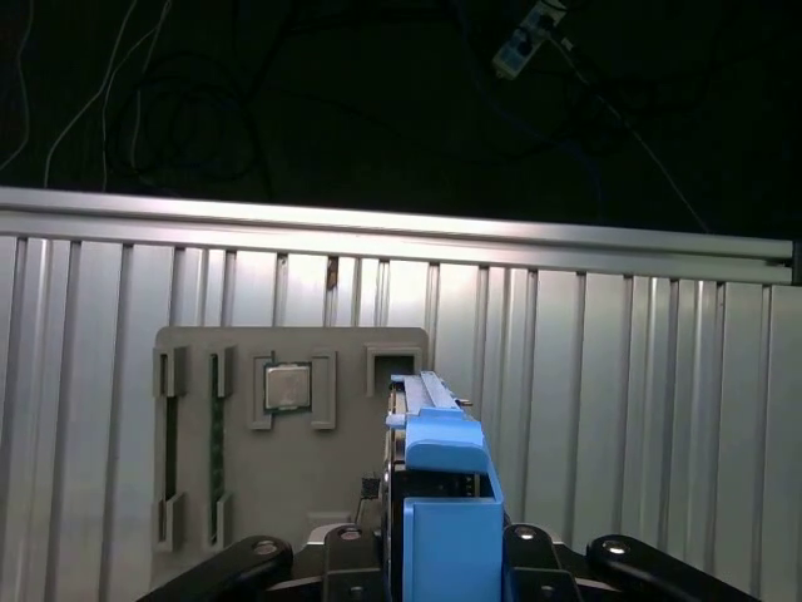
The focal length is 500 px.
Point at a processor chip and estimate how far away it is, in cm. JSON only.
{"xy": [287, 386], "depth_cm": 37.0}
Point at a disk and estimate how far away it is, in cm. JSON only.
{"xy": [441, 457], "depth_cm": 11.3}
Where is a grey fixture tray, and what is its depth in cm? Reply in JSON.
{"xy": [199, 364], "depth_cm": 37.3}
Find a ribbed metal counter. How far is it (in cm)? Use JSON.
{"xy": [627, 376], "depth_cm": 40.2}
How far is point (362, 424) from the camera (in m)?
0.379
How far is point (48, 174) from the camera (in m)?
1.187
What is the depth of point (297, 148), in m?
1.220
